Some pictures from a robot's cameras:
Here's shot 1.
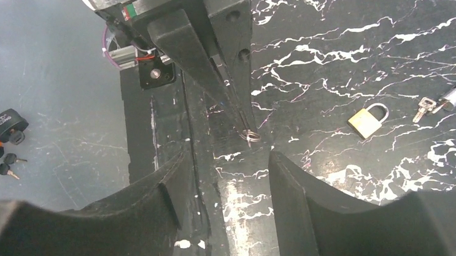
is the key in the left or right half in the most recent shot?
right
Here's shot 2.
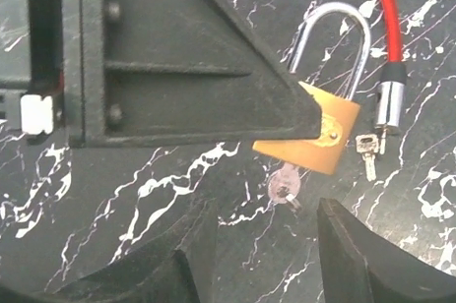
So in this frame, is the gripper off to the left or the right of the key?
left
